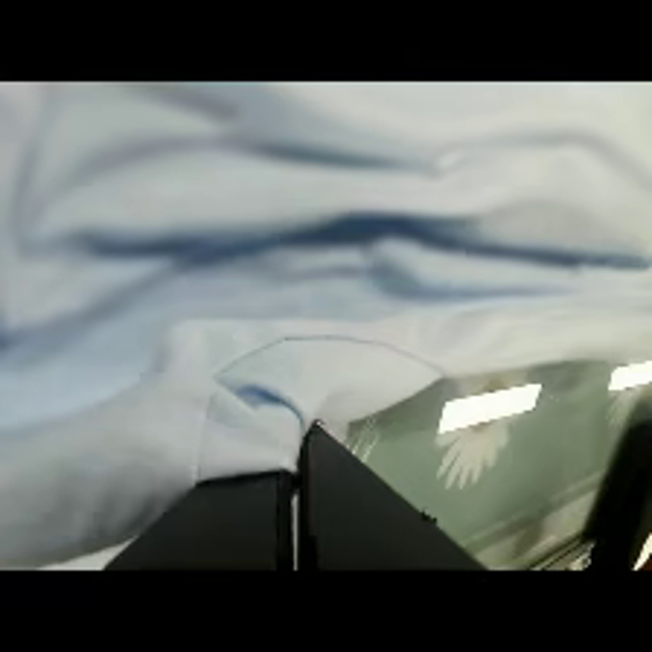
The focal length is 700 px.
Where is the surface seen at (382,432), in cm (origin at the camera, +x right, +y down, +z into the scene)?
(4.4, 5.3, 38.8)

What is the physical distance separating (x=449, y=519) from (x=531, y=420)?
0.103 meters

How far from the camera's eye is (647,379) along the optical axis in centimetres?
68.6

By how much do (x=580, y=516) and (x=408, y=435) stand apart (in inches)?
14.30

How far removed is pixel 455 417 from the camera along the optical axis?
1.450 ft

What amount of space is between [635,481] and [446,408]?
418 millimetres

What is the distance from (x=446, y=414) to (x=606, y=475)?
353 mm

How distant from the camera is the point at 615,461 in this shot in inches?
27.64

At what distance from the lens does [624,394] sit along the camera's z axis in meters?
0.651

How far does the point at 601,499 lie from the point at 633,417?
90 mm

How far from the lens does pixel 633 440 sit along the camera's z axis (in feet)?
2.359

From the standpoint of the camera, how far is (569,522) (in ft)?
2.177

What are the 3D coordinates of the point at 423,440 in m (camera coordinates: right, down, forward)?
(0.072, 0.063, 0.424)

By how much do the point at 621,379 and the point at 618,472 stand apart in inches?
5.54

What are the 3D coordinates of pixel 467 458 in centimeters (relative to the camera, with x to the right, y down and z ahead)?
(11.0, 8.2, 47.3)

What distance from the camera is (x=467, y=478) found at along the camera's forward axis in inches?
19.02

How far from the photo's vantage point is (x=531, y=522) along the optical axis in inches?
23.38

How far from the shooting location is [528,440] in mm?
534
